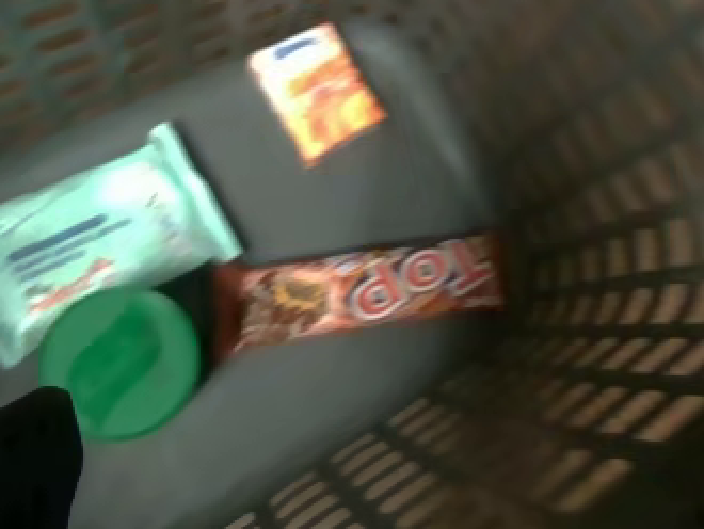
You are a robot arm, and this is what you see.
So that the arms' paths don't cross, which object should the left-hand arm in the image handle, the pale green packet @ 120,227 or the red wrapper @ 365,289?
The pale green packet.
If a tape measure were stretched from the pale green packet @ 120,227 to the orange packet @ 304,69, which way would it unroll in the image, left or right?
Right.
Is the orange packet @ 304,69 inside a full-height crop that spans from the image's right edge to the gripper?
No.
